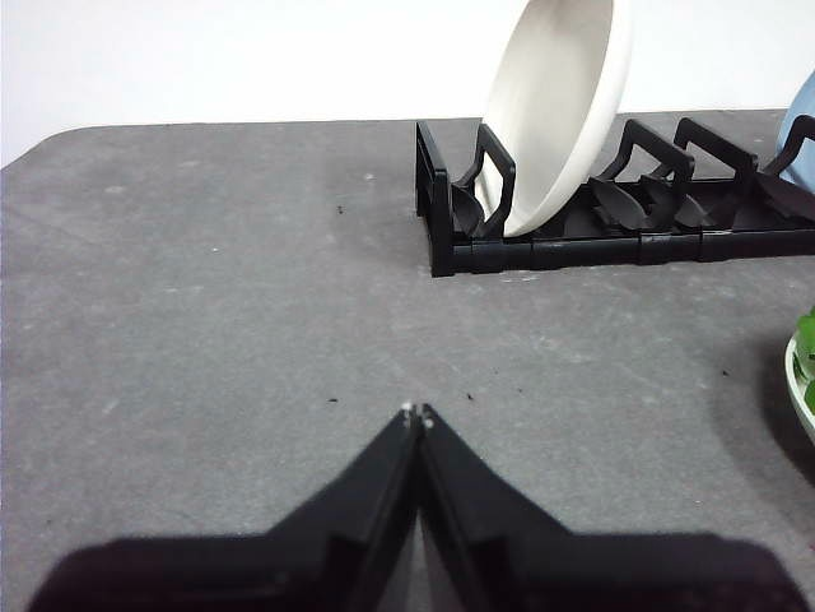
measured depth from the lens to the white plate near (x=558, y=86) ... 444 millimeters
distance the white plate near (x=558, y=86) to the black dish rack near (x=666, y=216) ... 128 millimeters
